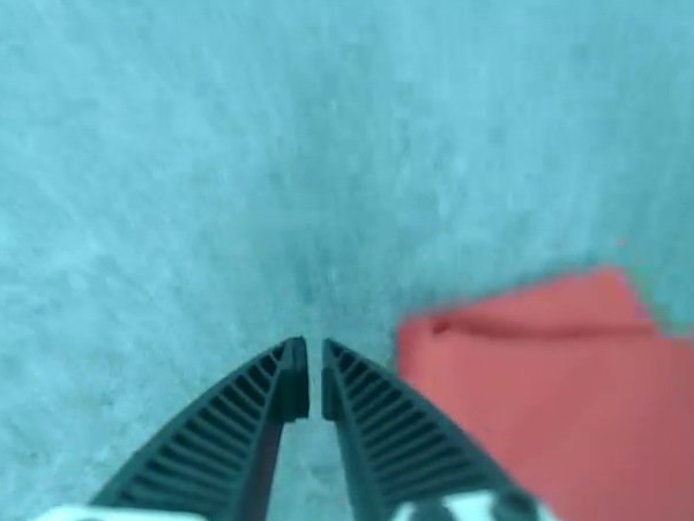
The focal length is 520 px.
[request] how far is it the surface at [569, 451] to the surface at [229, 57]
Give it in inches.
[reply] 9.9 inches
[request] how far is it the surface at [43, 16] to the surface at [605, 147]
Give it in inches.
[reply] 11.8 inches
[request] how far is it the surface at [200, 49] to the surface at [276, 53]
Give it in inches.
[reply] 1.5 inches
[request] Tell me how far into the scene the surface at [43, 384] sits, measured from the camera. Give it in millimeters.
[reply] 207 millimeters
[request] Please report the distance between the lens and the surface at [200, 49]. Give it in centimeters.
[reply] 26.2 centimeters
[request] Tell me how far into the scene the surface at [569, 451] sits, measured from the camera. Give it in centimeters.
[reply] 24.5 centimeters
